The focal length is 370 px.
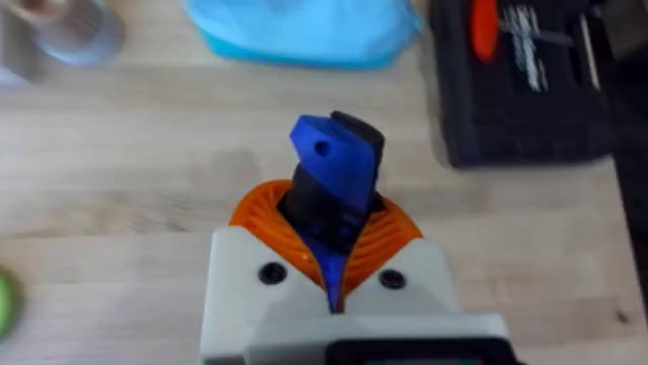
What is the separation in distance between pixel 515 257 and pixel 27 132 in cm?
54.8

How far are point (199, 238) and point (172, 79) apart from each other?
18.0cm

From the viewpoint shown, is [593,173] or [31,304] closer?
[31,304]

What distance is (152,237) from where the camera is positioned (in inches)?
15.20

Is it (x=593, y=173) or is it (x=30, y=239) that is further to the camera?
(x=593, y=173)

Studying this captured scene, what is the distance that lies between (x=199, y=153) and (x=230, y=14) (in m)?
0.148

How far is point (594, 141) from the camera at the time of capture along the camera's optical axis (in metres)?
0.385

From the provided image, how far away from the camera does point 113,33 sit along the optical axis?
40.3 centimetres

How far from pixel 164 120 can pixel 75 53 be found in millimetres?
113

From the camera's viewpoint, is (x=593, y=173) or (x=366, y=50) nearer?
(x=366, y=50)

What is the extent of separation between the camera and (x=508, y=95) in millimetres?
382

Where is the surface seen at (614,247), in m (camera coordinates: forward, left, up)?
(0.433, -0.335, -0.083)

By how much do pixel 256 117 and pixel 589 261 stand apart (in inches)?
16.40

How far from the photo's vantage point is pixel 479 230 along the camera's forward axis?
42.1 centimetres

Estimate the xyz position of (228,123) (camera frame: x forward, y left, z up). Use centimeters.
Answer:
(41.2, 11.1, 6.0)

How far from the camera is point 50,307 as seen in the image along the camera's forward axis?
1.203 feet

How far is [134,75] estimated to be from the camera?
409 millimetres

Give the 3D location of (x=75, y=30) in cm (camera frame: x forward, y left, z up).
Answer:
(37.1, 25.4, 14.7)

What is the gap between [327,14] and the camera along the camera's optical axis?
36.5 centimetres

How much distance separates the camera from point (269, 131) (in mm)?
415

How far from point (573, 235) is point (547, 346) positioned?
5.05 inches
